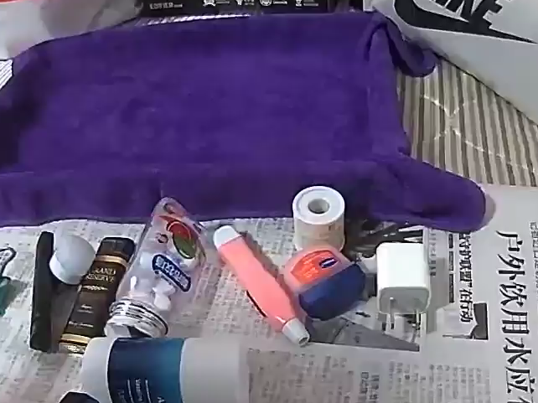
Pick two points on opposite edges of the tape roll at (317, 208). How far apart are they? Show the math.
Actual size ~ 3.3 cm
Edges: (319, 186), (320, 244)
Size in pixels = sqrt((320 - 319)**2 + (244 - 186)**2) = 58 px
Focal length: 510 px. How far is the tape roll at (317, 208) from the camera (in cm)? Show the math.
Depth = focal length * actual size / size in pixels = 510 * 3.3 / 58 = 29.0 cm
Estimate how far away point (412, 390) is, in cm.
23.9
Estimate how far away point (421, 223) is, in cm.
30.0
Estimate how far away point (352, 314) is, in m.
0.269
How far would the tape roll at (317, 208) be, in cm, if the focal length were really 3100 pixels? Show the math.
Depth = focal length * actual size / size in pixels = 3100 * 3.3 / 58 = 176.4 cm
